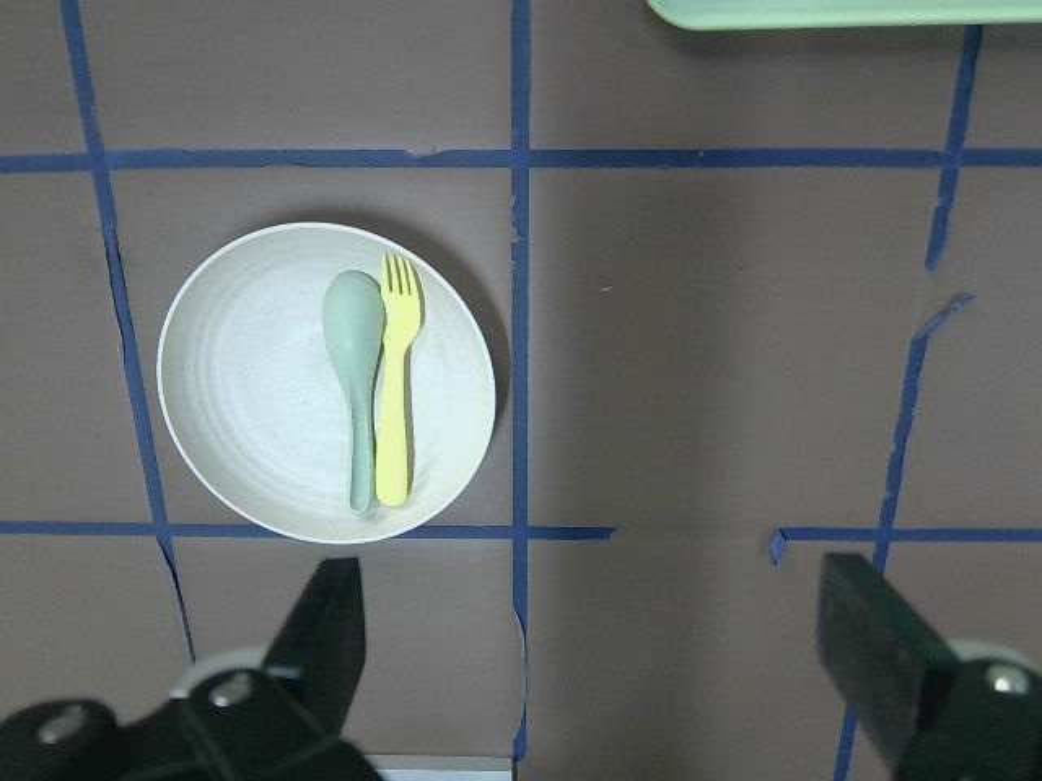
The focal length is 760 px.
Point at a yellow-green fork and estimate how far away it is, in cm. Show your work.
Position in the image: (393, 392)
Edges: (395, 506), (402, 258)
Span in the image = √((402 − 395)² + (506 − 258)²) = 248 px
True span ≈ 15.5 cm
Distance = focal length × true span ÷ span in the image = 760 × 15.5 ÷ 248 = 47.5 cm
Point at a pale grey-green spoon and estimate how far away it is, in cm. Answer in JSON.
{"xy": [354, 375], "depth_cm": 44.8}
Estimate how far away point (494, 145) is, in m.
0.42
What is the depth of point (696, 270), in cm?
44.4
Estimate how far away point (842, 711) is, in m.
0.55
